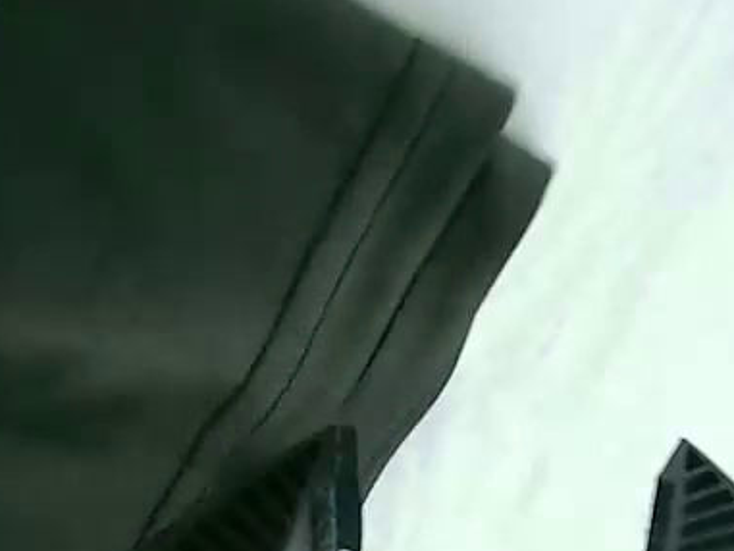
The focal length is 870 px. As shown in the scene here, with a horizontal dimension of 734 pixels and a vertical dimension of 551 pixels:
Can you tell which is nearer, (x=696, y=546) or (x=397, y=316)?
(x=696, y=546)

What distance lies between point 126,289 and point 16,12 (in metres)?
0.049

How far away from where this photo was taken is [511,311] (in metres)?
0.162

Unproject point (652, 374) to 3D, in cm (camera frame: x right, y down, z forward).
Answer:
(5.5, 1.9, 16.5)

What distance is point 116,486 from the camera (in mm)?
179

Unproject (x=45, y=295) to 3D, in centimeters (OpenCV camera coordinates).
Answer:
(-5.8, 0.4, 16.1)

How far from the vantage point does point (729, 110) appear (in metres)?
0.146

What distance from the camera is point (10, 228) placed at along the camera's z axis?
157mm

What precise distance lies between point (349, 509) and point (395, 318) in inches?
1.71

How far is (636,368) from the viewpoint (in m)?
0.165

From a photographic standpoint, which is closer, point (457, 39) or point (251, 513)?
point (251, 513)

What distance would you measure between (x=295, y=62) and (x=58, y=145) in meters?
0.043

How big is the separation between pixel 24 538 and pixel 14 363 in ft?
0.134

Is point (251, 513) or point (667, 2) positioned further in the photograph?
point (667, 2)

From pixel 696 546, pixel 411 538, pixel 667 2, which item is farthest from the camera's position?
pixel 411 538

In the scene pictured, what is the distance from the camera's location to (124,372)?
168mm

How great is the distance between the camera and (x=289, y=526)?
0.357 ft

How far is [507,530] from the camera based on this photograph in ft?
0.589

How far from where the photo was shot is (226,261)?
0.520 feet

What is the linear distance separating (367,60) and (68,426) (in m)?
0.093

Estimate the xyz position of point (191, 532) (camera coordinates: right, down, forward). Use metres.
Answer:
(-0.021, 0.031, 0.105)

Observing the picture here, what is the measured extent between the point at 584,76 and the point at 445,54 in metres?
0.023

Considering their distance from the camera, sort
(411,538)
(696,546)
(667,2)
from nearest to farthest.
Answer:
(696,546) < (667,2) < (411,538)
